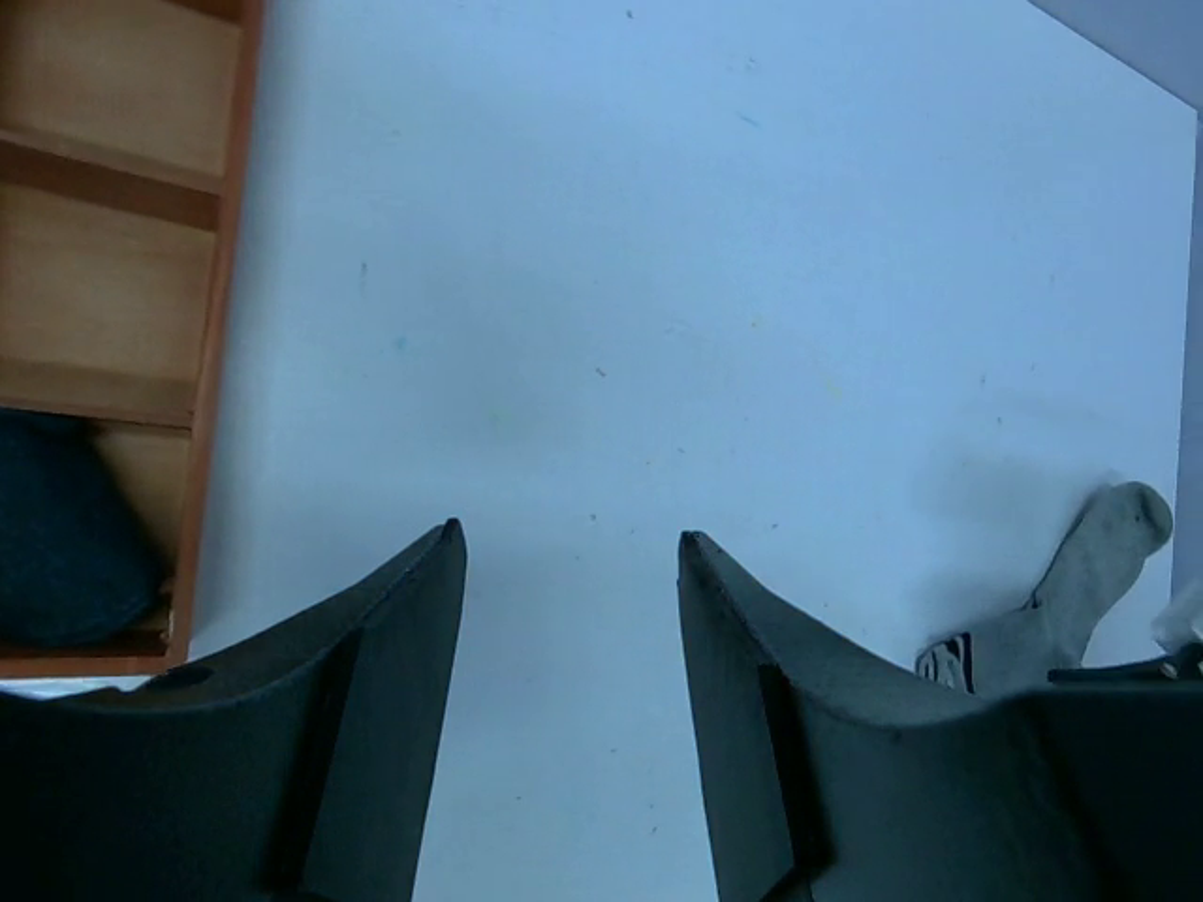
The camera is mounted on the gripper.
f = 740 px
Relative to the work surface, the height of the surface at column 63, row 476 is 40mm.
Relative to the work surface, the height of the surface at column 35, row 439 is 41mm.
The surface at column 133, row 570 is 42mm above the work surface.
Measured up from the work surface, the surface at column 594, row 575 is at 0mm.
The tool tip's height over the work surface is 207mm.
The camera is 341mm above the work surface.
